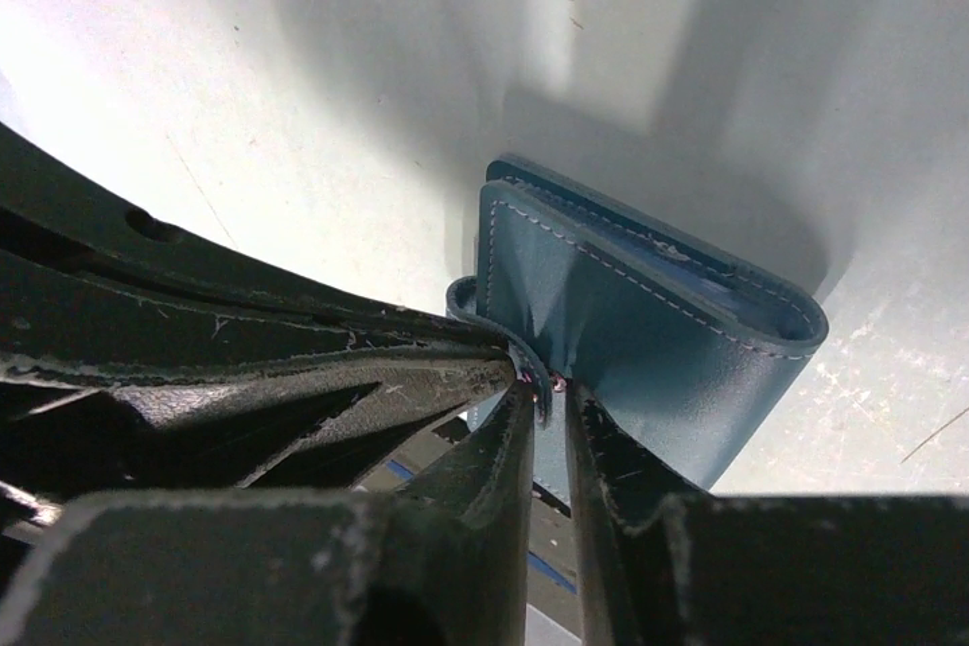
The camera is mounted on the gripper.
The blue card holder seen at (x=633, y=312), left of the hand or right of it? Right
